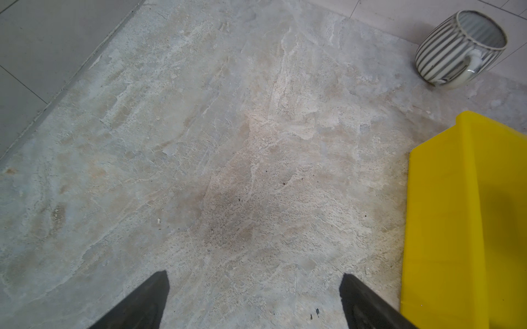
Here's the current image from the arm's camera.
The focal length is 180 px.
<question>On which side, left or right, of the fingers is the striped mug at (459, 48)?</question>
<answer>I'm going with right.</answer>
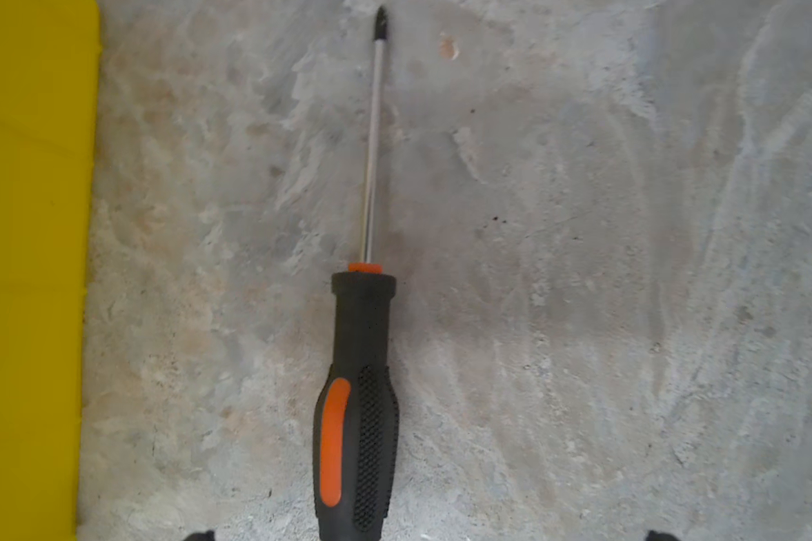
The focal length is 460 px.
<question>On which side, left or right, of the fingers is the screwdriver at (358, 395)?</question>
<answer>I'm going with left.</answer>
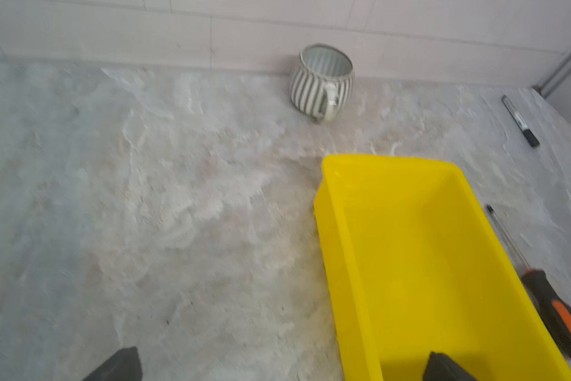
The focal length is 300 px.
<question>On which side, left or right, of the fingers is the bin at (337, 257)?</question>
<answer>I'm going with right.</answer>
